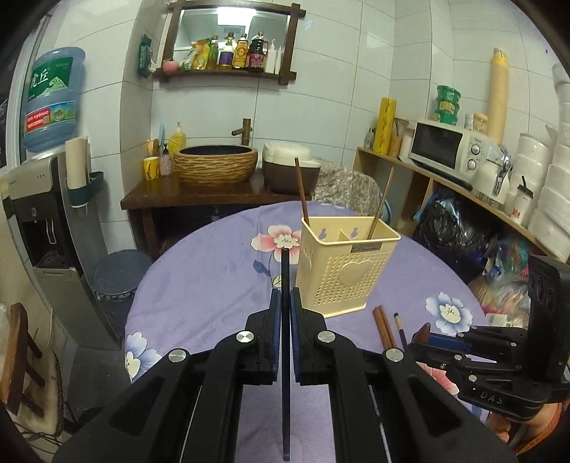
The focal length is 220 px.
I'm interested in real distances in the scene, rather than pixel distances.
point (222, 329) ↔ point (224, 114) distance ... 1.110 metres.
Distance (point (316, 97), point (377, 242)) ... 1.170 metres.
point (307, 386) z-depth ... 0.239 metres.
